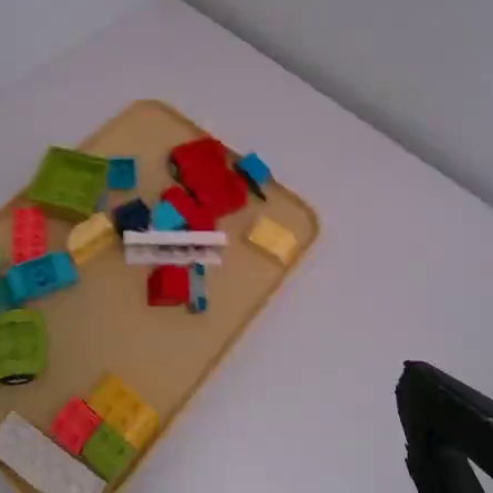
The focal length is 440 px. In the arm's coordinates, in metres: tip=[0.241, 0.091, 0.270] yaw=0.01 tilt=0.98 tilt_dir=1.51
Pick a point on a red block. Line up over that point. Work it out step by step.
Red block: pixel (76, 423)
Going straight down, the gripper lands at: (154, 456)
Error right in the image: about -0.064 m
Error up in the image: about 0.023 m
Image right, in the arm's axes = (cos(yaw), sin(yaw)) = (cos(0.01), sin(0.01)) = (1.000, 0.010)
Image up, in the arm's axes = (-sin(yaw), cos(yaw)) = (-0.010, 1.000)
Move = error right * image right + error up * image up = -0.064 * (1.000, 0.010) + 0.023 * (-0.010, 1.000) = (-0.064, 0.022) m
Target = tip + move = (0.241, 0.091) + (-0.064, 0.022) = (0.177, 0.113) m
Distance to move = sqrt((-0.064)^2 + 0.022^2) = 0.068 m
Lined up already (within 0.02 m)? 0.068 >= 0.02, so no
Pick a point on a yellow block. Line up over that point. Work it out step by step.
Yellow block: pixel (113, 400)
Going straight down, the gripper lands at: (154, 456)
Error right in the image: about -0.036 m
Error up in the image: about 0.040 m
Image right, in the arm's axes = (cos(yaw), sin(yaw)) = (cos(0.01), sin(0.01)) = (1.000, 0.010)
Image up, in the arm's axes = (-sin(yaw), cos(yaw)) = (-0.010, 1.000)
Move = error right * image right + error up * image up = -0.036 * (1.000, 0.010) + 0.040 * (-0.010, 1.000) = (-0.036, 0.040) m
Target = tip + move = (0.241, 0.091) + (-0.036, 0.040) = (0.205, 0.131) m
Distance to move = sqrt((-0.036)^2 + 0.040^2) = 0.054 m
Lined up already (within 0.02 m)? 0.054 >= 0.02, so no
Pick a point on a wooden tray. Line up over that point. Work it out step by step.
Wooden tray: pixel (162, 348)
Going straight down, the gripper lands at: (154, 456)
Error right in the image: about 0.005 m
Error up in the image: about 0.090 m
Image right, in the arm's axes = (cos(yaw), sin(yaw)) = (cos(0.01), sin(0.01)) = (1.000, 0.010)
Image up, in the arm's axes = (-sin(yaw), cos(yaw)) = (-0.010, 1.000)
Move = error right * image right + error up * image up = 0.005 * (1.000, 0.010) + 0.090 * (-0.010, 1.000) = (0.004, 0.090) m
Target = tip + move = (0.241, 0.091) + (0.004, 0.090) = (0.245, 0.181) m
Distance to move = sqrt(0.004^2 + 0.090^2) = 0.090 m
Lined up already (within 0.02 m)? 0.090 >= 0.02, so no
